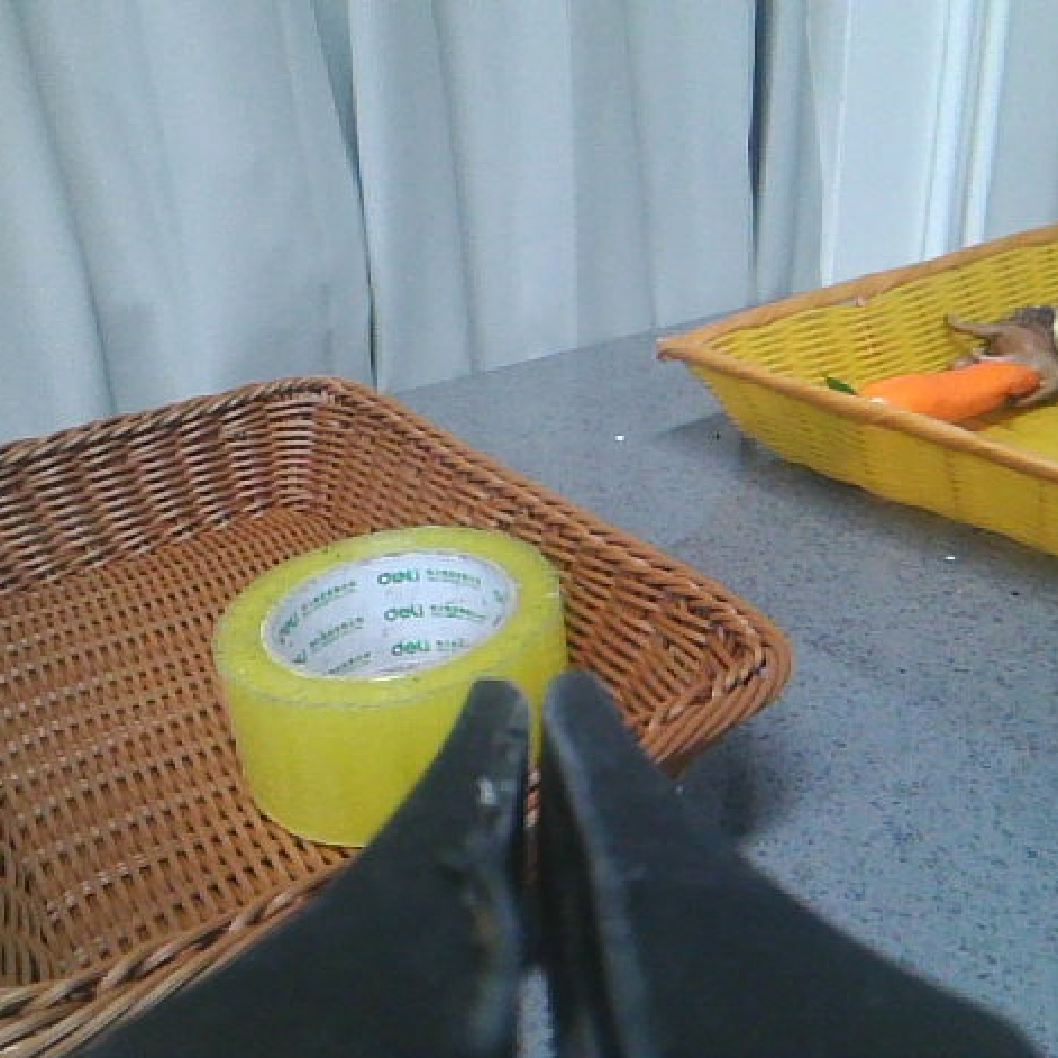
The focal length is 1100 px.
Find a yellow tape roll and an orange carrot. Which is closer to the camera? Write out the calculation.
Yellow tape roll: at (351, 652), depth ≈ 38.9 cm
Orange carrot: at (955, 394), depth ≈ 57.3 cm
Compare the depths: 38.9 < 57.3
Answer: yellow tape roll
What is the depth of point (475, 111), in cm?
71.4
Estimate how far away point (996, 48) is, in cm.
86.2
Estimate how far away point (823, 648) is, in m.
0.435
